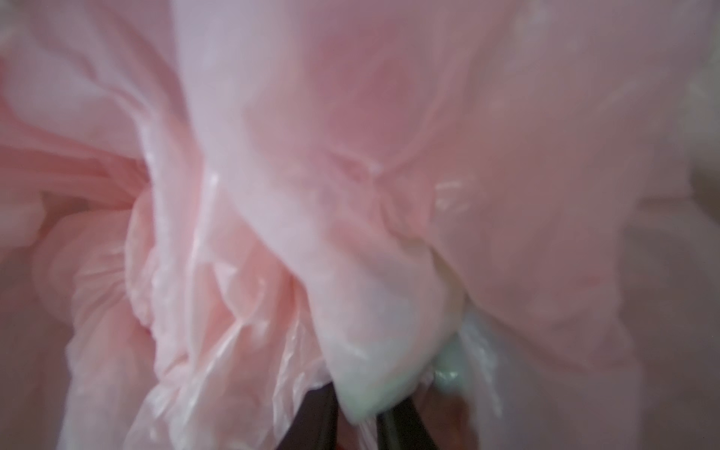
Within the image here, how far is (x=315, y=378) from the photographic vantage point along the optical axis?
0.076 meters

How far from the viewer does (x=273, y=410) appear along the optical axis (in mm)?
90

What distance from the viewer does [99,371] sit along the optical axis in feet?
0.282

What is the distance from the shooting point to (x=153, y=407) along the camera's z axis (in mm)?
83

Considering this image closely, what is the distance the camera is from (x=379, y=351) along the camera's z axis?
0.084 meters

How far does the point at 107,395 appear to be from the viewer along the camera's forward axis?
0.279ft

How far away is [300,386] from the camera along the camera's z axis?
89 millimetres

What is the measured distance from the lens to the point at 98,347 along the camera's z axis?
0.087 metres

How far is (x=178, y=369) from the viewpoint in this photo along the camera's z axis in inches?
3.23
